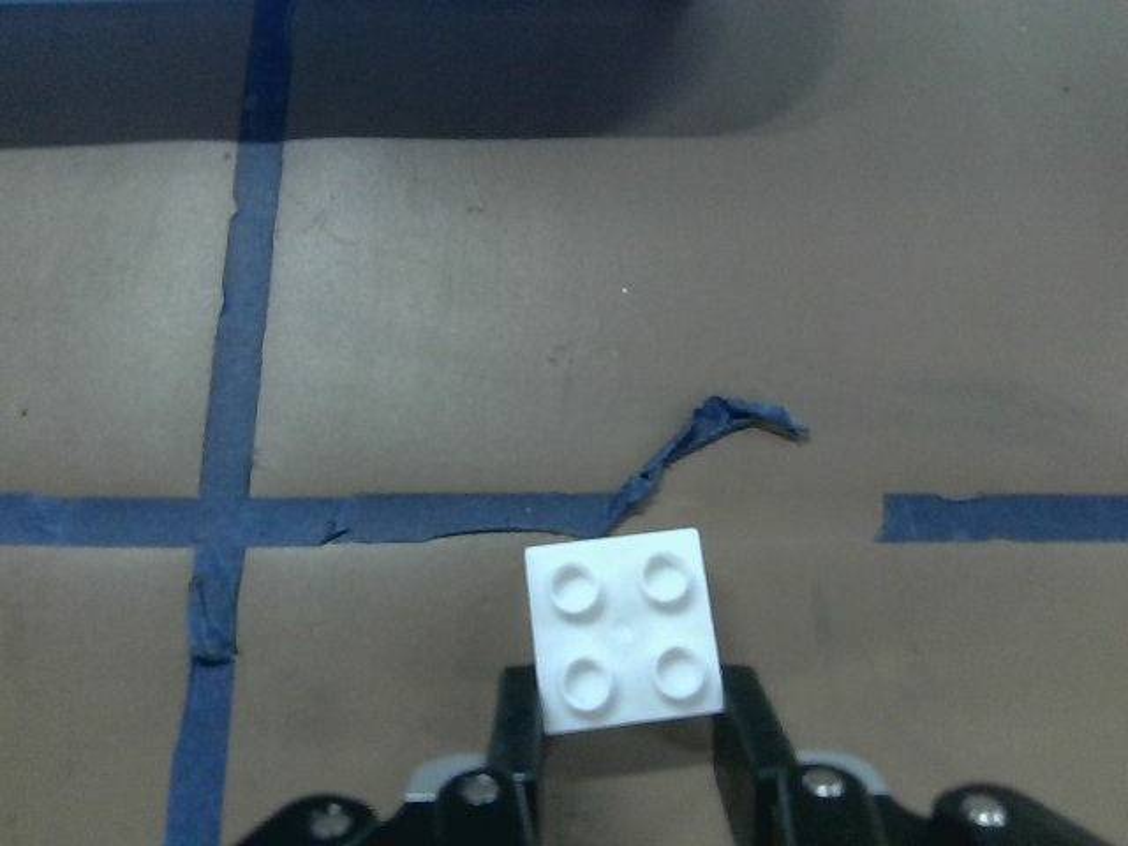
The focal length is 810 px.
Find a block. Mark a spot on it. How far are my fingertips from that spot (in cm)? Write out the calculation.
Where the fingertips would meet: pixel (629, 723), depth ≈ 16.0 cm
Block: pixel (624, 642), depth ≈ 14.5 cm
Ahead = object depth − fingertip depth = 14.5 − 16.0 = -1.5 cm
Right of the fingertips ≈ -0.2 cm
Down from the fingertips ≈ -2.0 cm
Straight-line distance = √(ahead² + right² + down²) = √((-1.5)² + (-0.2)² + (-2.0)²) = 2.5 cm
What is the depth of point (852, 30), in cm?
20.2
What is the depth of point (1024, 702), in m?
0.16
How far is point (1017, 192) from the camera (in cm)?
19.2
